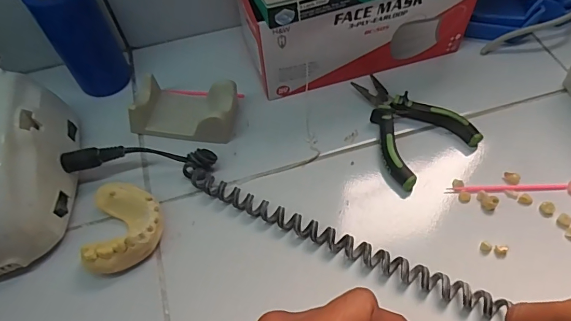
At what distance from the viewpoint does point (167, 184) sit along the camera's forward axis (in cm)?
34.3

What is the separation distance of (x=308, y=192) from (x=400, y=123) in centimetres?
11.3

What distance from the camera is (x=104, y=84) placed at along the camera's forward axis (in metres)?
0.39

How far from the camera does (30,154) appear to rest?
0.29 m

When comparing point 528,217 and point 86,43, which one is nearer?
point 528,217

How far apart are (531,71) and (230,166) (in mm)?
299

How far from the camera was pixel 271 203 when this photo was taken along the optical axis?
318 millimetres

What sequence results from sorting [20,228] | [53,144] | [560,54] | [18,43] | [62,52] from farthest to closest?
[18,43], [560,54], [62,52], [53,144], [20,228]

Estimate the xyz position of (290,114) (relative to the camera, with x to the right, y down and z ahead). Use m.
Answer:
(0.005, -0.042, 0.373)

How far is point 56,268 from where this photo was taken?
30.3cm

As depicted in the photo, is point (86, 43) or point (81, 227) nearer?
point (81, 227)

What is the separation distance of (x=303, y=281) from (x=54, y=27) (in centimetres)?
28.5

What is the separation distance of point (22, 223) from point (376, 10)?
12.01 inches

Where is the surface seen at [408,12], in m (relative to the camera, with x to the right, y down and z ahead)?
(0.104, -0.125, 0.345)

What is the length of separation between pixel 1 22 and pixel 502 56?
0.53 meters

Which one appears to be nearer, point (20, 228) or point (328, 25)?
point (20, 228)

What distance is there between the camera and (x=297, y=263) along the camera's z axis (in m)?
0.30

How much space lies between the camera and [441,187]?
32.8 cm

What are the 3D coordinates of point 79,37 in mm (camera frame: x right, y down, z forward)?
(-177, -106, 361)

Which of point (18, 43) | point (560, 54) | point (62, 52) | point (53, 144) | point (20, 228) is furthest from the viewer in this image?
point (18, 43)

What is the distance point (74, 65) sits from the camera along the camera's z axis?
0.37m

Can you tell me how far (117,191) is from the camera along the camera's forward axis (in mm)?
316

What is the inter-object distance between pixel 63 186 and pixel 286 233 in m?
0.17
